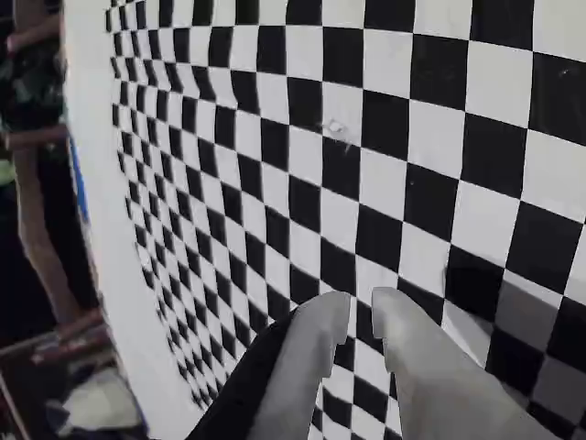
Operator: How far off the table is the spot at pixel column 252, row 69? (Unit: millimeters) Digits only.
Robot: 0
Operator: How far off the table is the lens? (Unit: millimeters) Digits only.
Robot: 116
